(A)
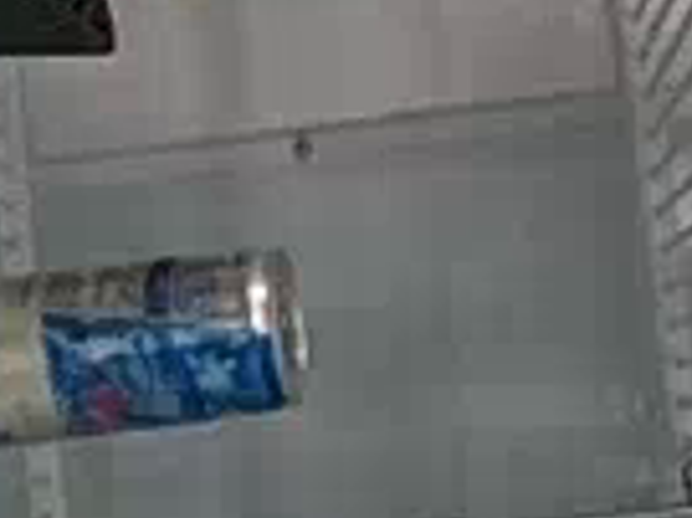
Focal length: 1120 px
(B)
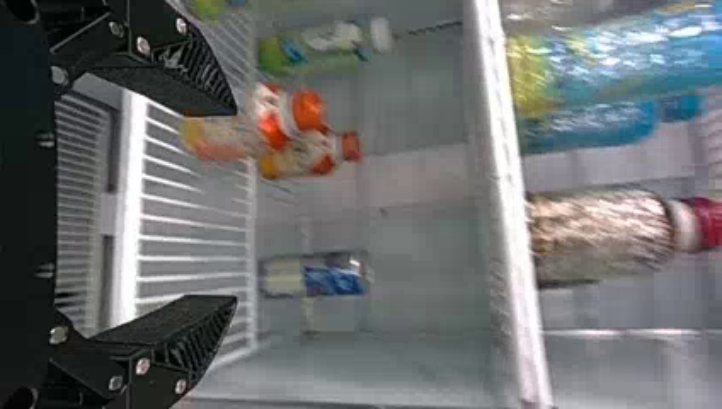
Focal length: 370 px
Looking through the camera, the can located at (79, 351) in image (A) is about 34.2 centimetres away.
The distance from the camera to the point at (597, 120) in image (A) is 49.5 centimetres.
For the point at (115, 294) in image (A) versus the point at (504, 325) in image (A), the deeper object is the point at (504, 325) in image (A).
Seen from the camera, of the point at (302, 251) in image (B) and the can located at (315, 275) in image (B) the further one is the point at (302, 251) in image (B).
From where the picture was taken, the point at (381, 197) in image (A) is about 50.7 centimetres away.
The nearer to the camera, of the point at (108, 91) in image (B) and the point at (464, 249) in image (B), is the point at (464, 249) in image (B).
